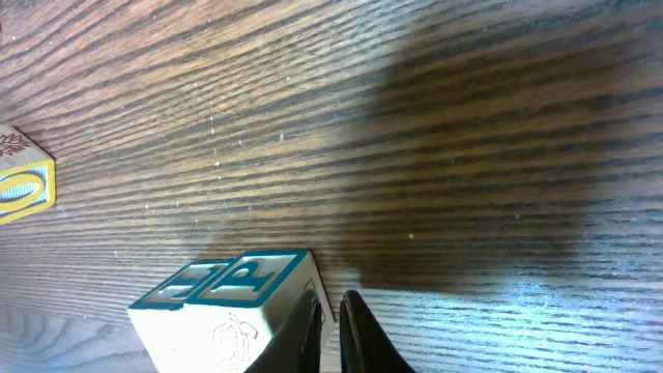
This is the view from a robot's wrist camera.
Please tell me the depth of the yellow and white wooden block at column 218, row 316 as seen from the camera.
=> 0.092 m
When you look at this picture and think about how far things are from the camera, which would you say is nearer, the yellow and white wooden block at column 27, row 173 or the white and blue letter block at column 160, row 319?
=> the white and blue letter block
